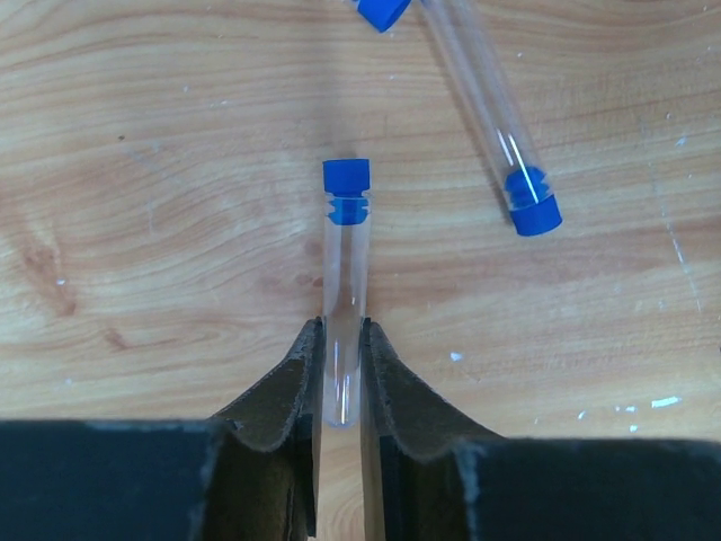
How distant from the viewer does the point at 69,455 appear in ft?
0.105

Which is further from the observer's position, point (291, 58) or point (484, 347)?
point (484, 347)

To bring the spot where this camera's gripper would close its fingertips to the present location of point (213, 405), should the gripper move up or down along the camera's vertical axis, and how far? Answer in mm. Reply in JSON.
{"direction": "down", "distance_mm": 29}

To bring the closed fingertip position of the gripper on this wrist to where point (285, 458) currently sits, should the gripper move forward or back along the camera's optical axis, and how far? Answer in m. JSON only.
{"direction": "back", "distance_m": 0.099}

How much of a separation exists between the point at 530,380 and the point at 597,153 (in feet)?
0.241

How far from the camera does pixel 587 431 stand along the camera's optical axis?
6.52 inches

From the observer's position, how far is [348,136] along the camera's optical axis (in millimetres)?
140

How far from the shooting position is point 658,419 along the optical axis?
0.162m

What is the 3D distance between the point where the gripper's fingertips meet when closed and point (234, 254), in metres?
0.043

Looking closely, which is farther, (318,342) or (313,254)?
(313,254)

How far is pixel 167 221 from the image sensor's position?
5.97 inches

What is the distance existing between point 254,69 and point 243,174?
0.030 metres

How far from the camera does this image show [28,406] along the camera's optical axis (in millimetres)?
177

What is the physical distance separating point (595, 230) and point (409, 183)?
0.185ft

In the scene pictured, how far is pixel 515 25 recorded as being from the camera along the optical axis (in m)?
0.129

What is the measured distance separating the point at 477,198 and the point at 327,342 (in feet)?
0.211

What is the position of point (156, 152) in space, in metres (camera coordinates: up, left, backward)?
(0.036, 0.062, -0.145)

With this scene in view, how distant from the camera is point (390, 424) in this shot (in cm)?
7.6

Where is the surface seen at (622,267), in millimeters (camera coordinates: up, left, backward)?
(1, -78, -147)

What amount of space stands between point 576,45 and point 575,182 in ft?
0.118

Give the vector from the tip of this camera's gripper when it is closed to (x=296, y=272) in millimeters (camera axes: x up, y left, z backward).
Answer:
(18, 15, -5)

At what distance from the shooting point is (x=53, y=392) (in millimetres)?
175

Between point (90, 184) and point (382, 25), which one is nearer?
point (382, 25)

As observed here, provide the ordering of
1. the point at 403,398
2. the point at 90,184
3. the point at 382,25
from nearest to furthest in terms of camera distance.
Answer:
the point at 403,398, the point at 382,25, the point at 90,184

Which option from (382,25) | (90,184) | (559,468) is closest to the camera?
(559,468)

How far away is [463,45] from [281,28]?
50 millimetres

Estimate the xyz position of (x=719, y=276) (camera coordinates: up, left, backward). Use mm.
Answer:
(-2, -107, -146)
